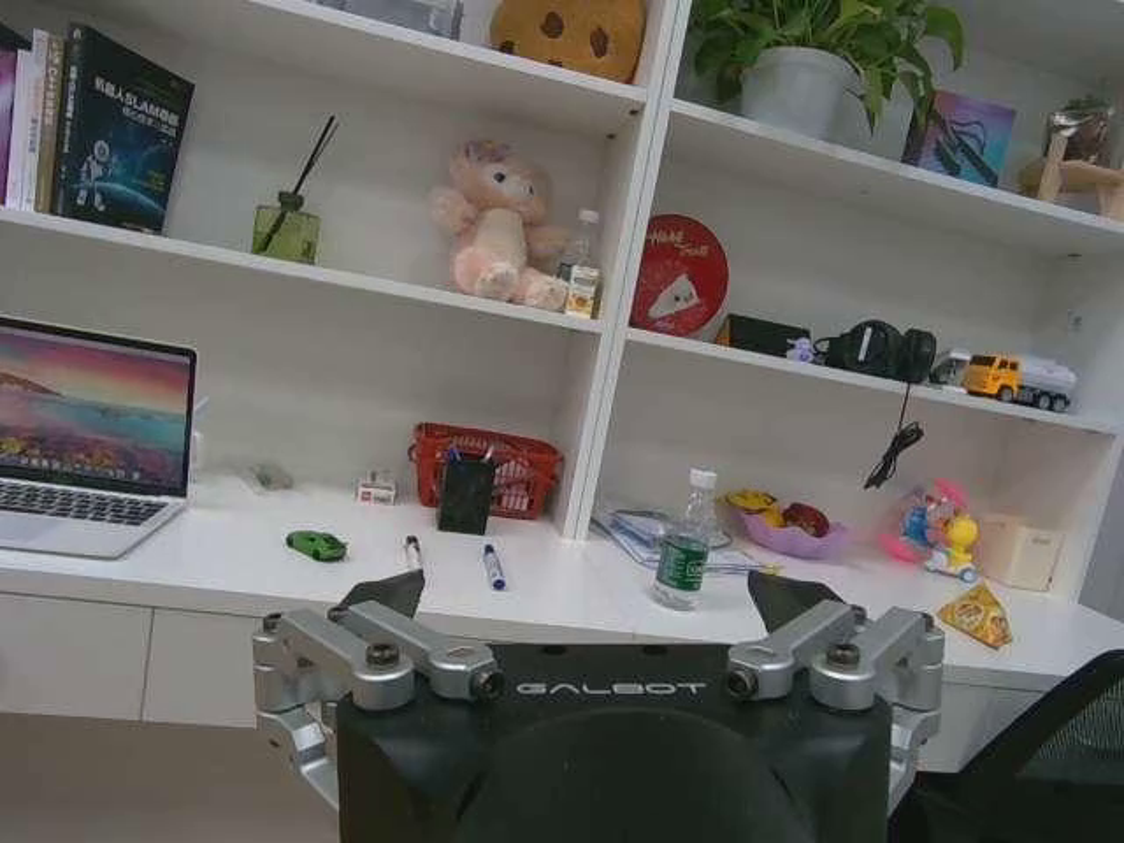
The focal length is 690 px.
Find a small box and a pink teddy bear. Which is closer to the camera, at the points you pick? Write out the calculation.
Small box: at (1015, 554), depth ≈ 122.6 cm
Pink teddy bear: at (494, 206), depth ≈ 104.2 cm
Compare the depths: 104.2 < 122.6
Closer to the camera: pink teddy bear
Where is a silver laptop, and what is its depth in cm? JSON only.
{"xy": [95, 404], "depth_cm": 79.1}
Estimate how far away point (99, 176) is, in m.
0.92
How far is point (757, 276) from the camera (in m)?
1.24
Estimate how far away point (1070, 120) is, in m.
1.06
